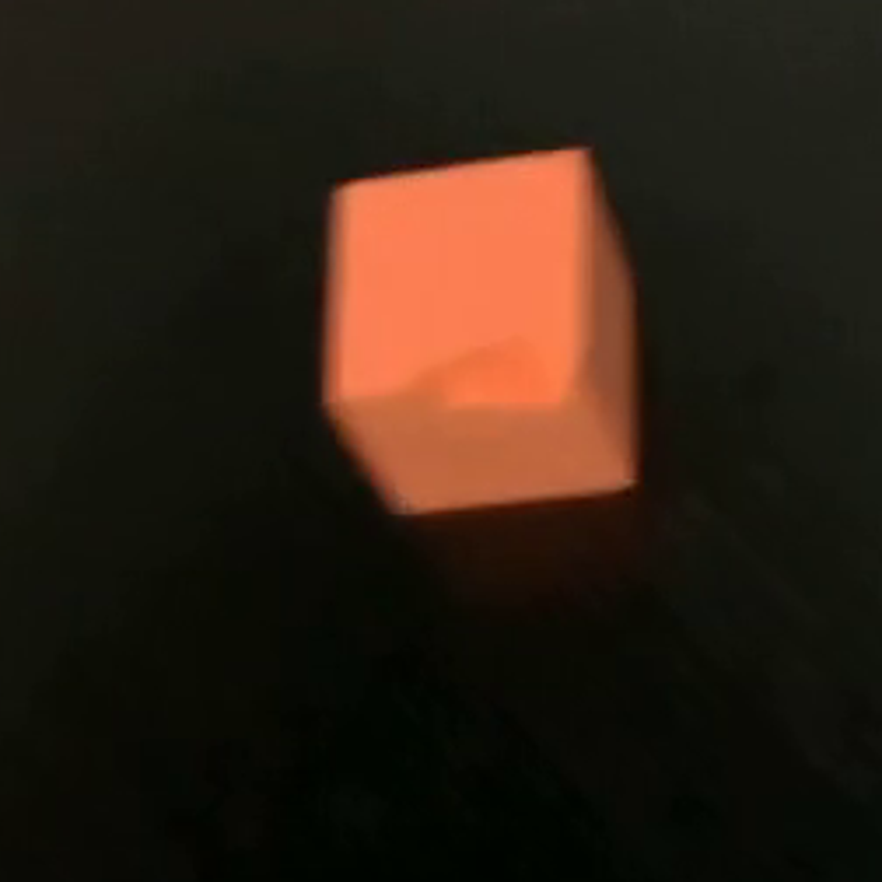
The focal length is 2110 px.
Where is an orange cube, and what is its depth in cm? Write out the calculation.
Position in the image: (481, 285)
Edges: (460, 165), (496, 503)
Size in the image = √((496 - 460)² + (503 - 165)²) = 340 px
Actual size ≈ 5.0 cm
Distance = focal length · actual size / size in the image = 2110 · 5.0 / 340 = 31.0 cm
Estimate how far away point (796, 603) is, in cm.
30.6
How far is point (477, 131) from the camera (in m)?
0.35
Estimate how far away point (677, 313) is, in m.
0.33
